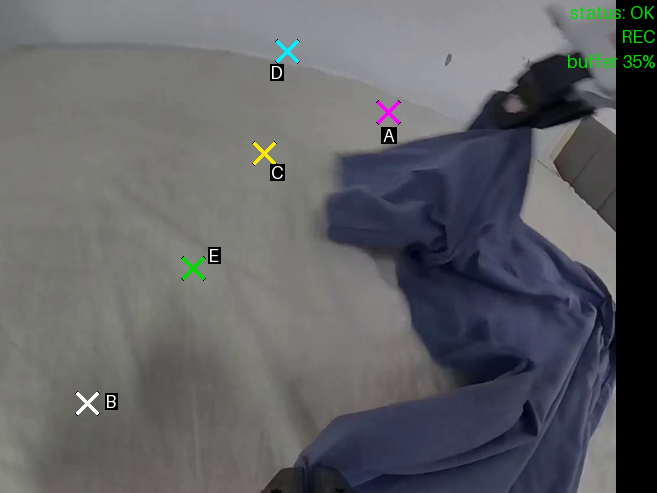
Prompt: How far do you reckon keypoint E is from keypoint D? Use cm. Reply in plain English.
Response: ~91.8 cm

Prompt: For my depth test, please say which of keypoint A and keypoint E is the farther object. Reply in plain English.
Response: keypoint A

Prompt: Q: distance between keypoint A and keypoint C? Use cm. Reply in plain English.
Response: Looks like 46.2 cm.

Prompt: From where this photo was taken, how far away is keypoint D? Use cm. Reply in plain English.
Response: The camera is 91.8 cm from keypoint D.

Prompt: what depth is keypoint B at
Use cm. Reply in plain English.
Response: 14.5 cm.

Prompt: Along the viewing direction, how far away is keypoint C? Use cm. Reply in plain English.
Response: That's 38.0 cm.

